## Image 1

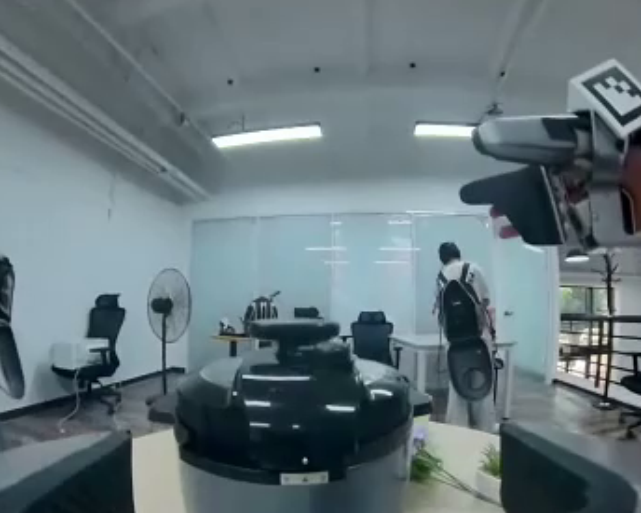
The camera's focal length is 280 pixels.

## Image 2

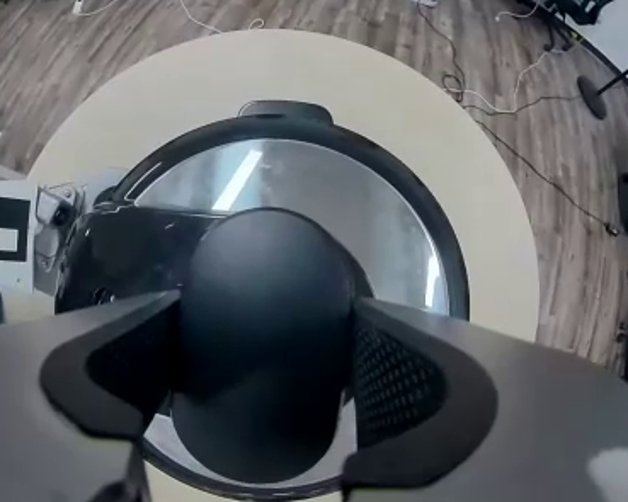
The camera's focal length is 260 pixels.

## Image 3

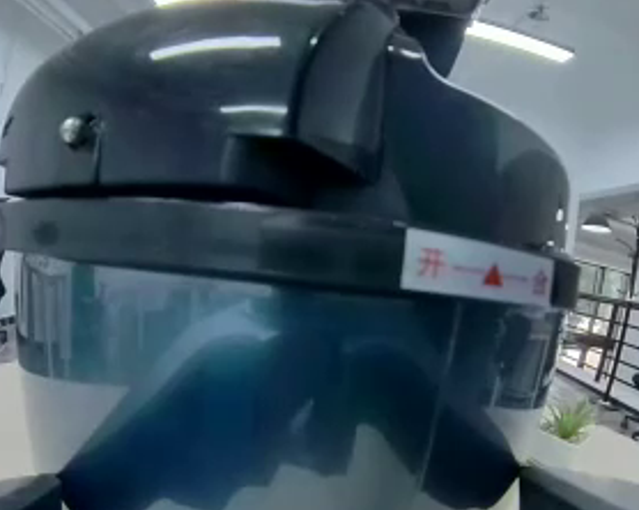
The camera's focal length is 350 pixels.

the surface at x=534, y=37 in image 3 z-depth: 249 cm
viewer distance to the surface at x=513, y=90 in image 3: 380 cm
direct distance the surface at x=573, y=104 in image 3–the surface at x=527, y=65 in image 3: 77 cm
